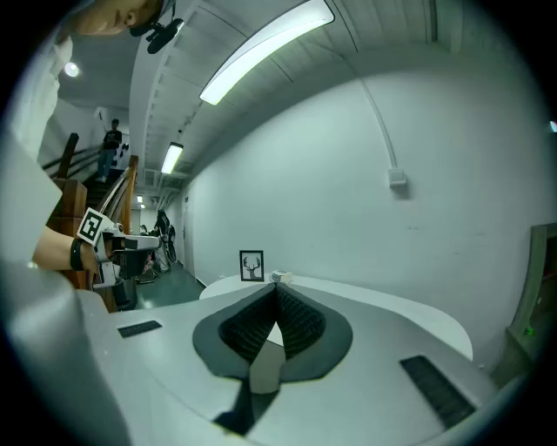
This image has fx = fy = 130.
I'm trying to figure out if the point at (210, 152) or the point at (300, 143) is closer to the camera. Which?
point at (300, 143)
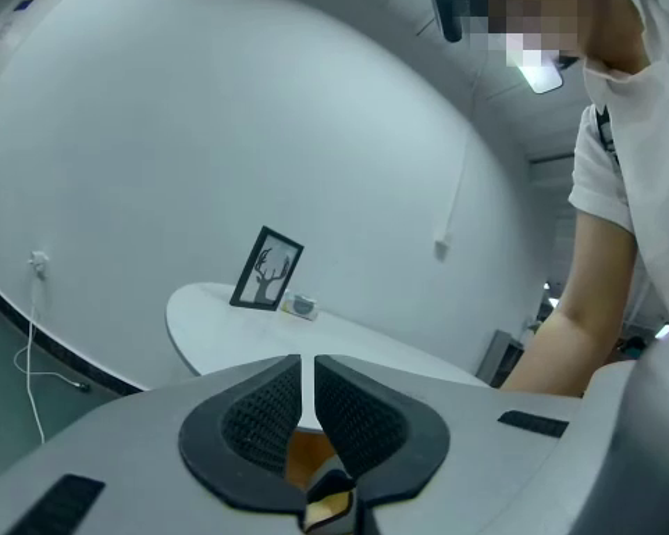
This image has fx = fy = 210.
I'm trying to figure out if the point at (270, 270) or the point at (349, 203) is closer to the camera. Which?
point at (270, 270)
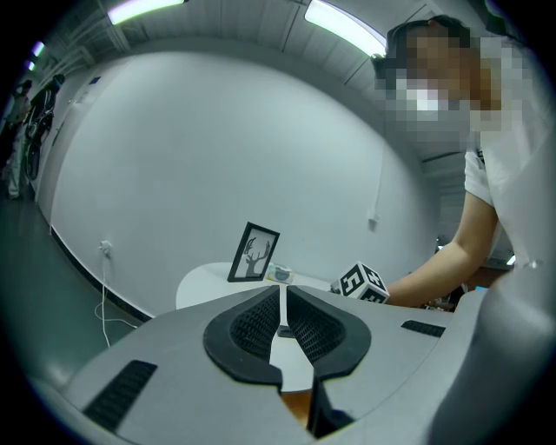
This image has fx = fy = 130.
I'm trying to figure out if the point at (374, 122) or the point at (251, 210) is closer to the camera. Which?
point at (251, 210)
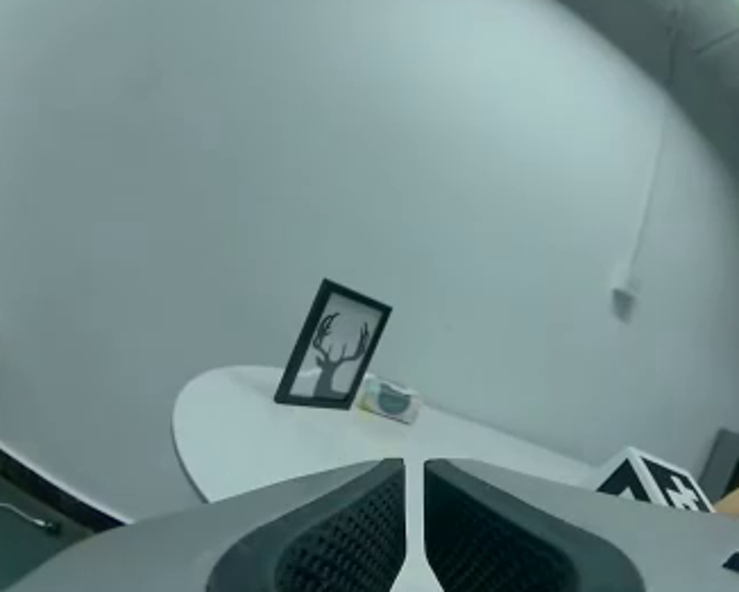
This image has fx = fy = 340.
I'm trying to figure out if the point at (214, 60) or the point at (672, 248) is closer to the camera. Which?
point at (214, 60)
